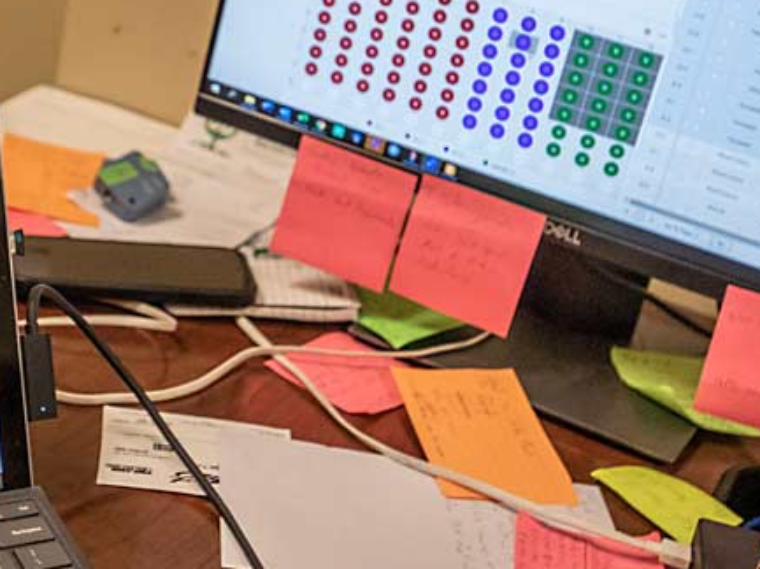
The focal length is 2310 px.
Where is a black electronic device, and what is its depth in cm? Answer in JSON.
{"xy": [137, 271], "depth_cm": 113.2}
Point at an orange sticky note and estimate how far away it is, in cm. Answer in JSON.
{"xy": [483, 431], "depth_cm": 107.8}
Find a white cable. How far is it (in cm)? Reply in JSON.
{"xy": [467, 480], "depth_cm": 103.6}
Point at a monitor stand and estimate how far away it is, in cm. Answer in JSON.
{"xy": [580, 357], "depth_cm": 114.4}
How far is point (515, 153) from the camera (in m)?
1.097
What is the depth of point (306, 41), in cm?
113.3
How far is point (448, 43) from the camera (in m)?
1.099
